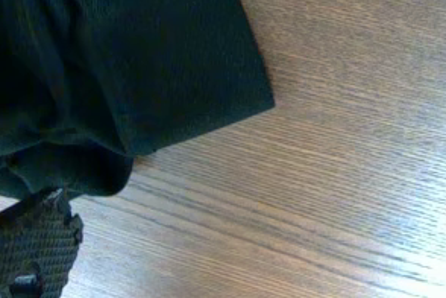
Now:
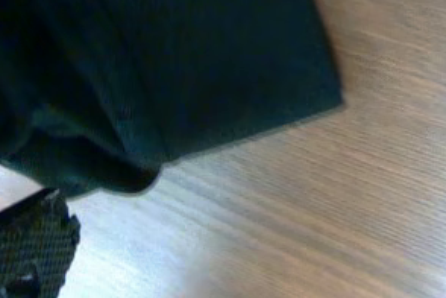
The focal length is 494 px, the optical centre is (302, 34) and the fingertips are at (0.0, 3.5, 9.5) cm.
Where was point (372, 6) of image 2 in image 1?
[290, 36]
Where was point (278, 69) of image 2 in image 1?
[225, 81]
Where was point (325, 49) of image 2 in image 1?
[260, 66]
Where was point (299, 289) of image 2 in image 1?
[240, 268]
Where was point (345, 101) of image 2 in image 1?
[274, 102]
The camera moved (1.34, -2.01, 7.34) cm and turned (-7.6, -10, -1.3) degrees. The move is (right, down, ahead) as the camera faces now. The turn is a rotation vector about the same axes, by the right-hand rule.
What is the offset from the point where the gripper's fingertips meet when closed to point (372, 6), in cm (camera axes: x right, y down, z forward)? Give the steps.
Same point in image 1: (290, 36)
Lens distortion: small
With the camera's turn undone = (290, 36) rotated by (7.6, 10, 1.3) degrees = (378, -30)
Disparity in y = -30 - 6 = -36 px
Pixels from centre = -30 - 34 = -64 px
Depth = (focal length · move down - pixels from centre · move ahead) / disparity = (494 · (-2.01) - (-64) · 7.34) / (-36) = (-992.94 - (-469.76)) / (-36) = -523.18 / (-36) = 14.5 cm
Right of the camera = (x - centre x) · depth / focal length = (372 - 302) · 14.5 / 494 = 2.1 cm
Down from the camera = (y - centre y) · depth / focal length = (6 - 34) · 14.5 / 494 = -0.8 cm
Offset = (right, down, depth) - fingertips = (2.1, -0.8, 14.5) - (0.0, 3.5, 9.5) = (2.1, -4.3, 5.0) cm
If I closed now, would that point be between the fingertips? no
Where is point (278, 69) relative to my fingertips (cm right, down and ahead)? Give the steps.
Same point in image 1: (225, 81)
Lens distortion: small
With the camera's turn undone = (225, 81) rotated by (7.6, 10, 1.3) degrees = (312, 14)
Disparity in y = 14 - 69 = -55 px
Pixels from centre = 14 - 34 = -20 px
Depth = (focal length · move down - pixels from centre · move ahead) / disparity = (494 · (-2.01) - (-20) · 7.34) / (-55) = (-992.94 - (-146.8)) / (-55) = -846.14 / (-55) = 15.4 cm
Right of the camera = (x - centre x) · depth / focal length = (278 - 302) · 15.4 / 494 = -0.7 cm
Down from the camera = (y - centre y) · depth / focal length = (69 - 34) · 15.4 / 494 = 1.1 cm
Offset = (right, down, depth) - fingertips = (-0.7, 1.1, 15.4) - (0.0, 3.5, 9.5) = (-0.7, -2.4, 5.9) cm
If I closed now, would that point be between the fingertips? no
